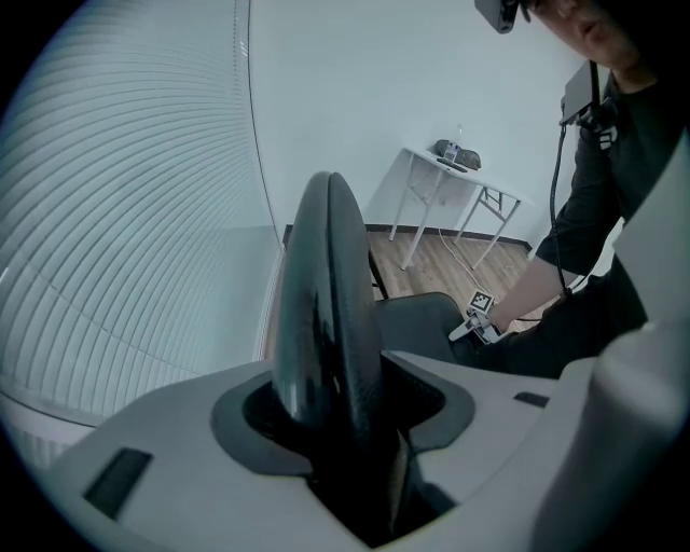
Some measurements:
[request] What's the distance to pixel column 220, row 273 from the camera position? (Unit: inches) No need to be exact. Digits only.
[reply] 19
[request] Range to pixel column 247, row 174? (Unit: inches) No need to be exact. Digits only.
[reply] 26
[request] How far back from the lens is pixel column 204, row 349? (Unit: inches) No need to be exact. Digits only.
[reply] 14
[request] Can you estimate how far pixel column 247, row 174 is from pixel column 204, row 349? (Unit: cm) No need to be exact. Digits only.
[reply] 78
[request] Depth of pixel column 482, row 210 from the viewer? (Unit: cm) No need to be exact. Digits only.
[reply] 142
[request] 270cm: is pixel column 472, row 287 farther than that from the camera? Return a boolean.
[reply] False
